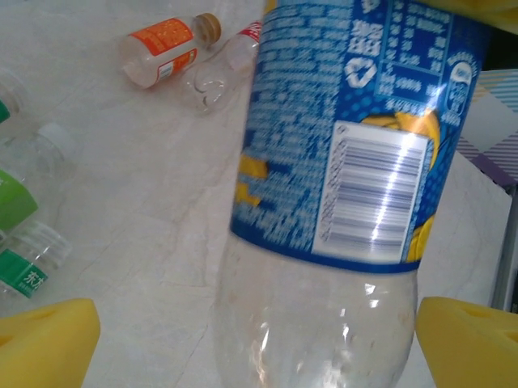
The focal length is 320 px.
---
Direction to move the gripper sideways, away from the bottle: right.
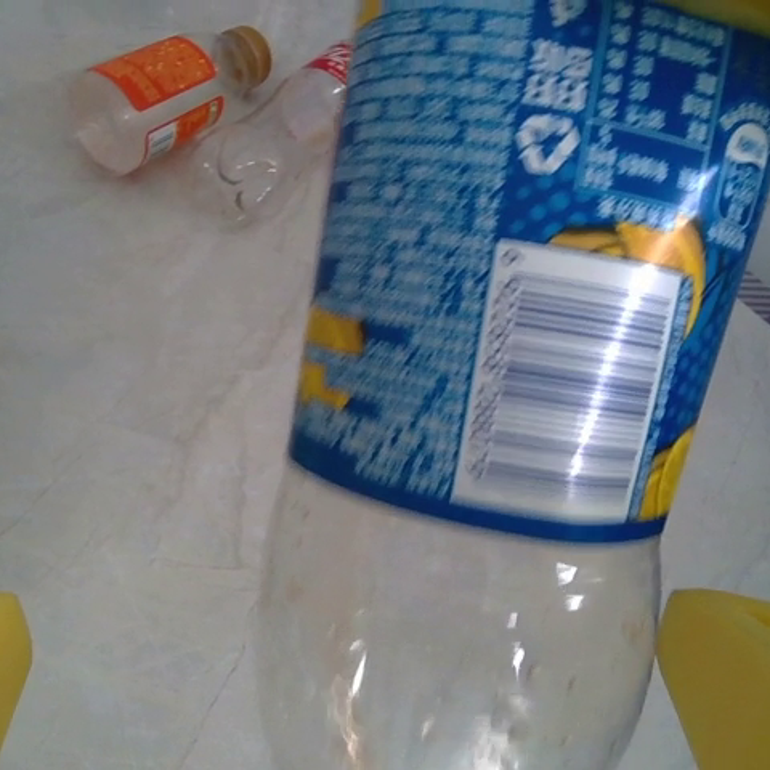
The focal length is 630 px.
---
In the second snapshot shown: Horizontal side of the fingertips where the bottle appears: left
